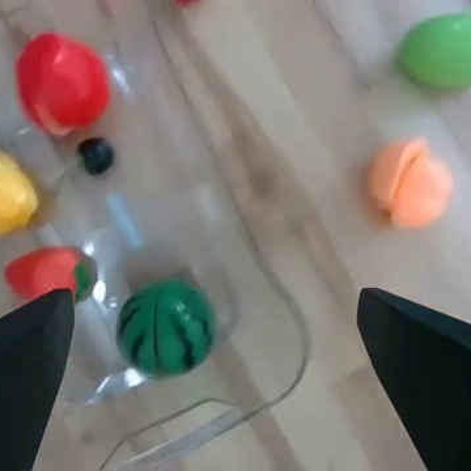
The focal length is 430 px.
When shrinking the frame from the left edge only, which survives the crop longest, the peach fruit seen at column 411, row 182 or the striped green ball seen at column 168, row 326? the peach fruit
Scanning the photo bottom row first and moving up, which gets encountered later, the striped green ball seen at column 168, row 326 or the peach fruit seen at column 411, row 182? the peach fruit
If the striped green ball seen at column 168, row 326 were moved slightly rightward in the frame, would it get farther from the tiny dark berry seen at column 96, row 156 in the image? yes
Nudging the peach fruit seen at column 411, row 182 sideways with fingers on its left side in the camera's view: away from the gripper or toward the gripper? away from the gripper
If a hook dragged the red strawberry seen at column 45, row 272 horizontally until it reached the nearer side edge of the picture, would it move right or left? left
